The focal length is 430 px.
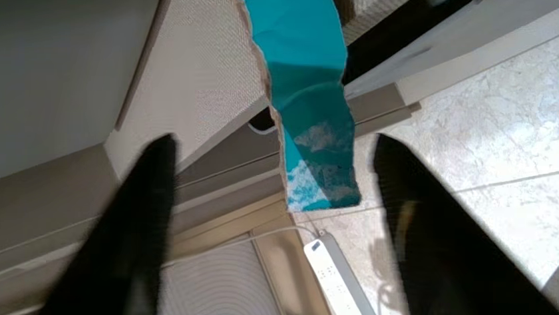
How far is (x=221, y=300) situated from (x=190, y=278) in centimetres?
8.9

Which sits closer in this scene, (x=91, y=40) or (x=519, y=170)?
(x=91, y=40)

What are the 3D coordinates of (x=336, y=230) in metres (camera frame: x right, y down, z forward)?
(0.121, 0.157, 0.950)

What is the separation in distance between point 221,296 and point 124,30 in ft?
2.839

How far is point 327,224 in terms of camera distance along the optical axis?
0.972m

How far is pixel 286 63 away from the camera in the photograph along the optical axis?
0.419 ft

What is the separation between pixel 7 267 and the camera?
14.52 inches

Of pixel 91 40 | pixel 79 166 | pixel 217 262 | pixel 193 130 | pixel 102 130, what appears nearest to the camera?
pixel 91 40

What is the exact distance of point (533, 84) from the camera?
53.3 centimetres

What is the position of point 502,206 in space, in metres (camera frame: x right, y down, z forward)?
(0.303, 0.068, 0.617)

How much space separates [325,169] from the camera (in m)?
0.117

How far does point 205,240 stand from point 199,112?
0.797 metres

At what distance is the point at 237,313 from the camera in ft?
3.247

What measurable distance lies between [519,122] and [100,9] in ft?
1.752

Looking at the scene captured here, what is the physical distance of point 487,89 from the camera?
577 millimetres

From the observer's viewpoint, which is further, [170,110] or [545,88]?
[545,88]

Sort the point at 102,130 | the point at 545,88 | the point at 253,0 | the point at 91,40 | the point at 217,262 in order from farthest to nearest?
1. the point at 217,262
2. the point at 545,88
3. the point at 102,130
4. the point at 91,40
5. the point at 253,0

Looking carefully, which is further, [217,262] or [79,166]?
[217,262]

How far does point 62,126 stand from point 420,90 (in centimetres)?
48.6

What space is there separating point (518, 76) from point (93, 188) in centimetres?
50.3

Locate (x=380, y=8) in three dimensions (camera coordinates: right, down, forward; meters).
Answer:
(0.027, -0.039, 0.117)

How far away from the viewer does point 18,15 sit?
15.8cm

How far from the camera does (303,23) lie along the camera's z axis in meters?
0.124
